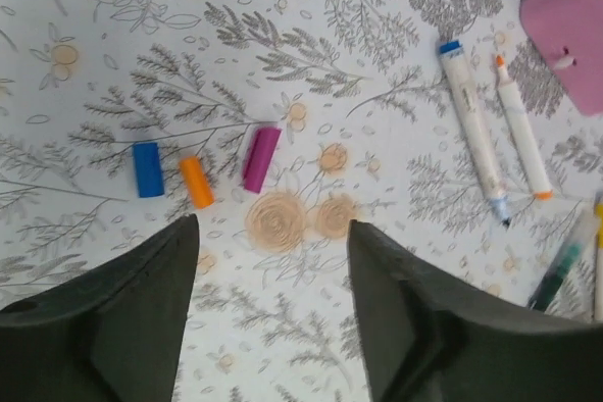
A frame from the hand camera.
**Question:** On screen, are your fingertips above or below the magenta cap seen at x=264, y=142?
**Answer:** below

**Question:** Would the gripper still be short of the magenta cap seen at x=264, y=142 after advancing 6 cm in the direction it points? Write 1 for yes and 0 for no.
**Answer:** 1

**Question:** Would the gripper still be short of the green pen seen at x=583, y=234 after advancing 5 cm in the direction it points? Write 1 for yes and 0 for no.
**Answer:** 1

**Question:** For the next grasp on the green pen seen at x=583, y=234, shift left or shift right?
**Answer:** right

